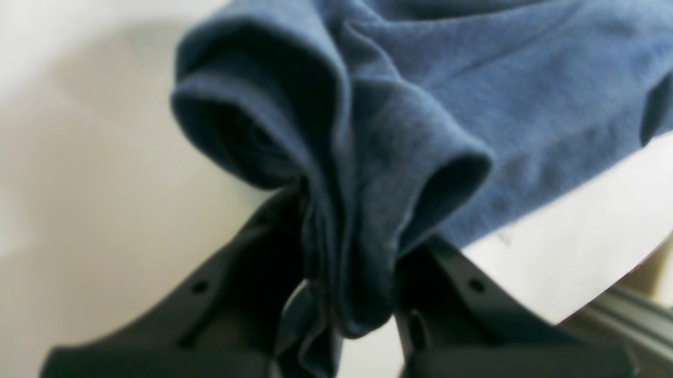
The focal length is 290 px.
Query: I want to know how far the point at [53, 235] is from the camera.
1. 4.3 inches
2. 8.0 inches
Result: 1. 4.3 inches
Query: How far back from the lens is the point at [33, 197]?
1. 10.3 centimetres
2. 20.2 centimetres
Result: 1. 10.3 centimetres
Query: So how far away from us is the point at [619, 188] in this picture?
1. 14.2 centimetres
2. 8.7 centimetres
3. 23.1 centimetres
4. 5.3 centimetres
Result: 3. 23.1 centimetres
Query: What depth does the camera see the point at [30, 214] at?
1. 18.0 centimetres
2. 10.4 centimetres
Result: 2. 10.4 centimetres
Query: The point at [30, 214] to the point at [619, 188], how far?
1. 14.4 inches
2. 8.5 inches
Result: 1. 14.4 inches
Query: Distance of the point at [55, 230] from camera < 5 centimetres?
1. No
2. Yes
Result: 1. No
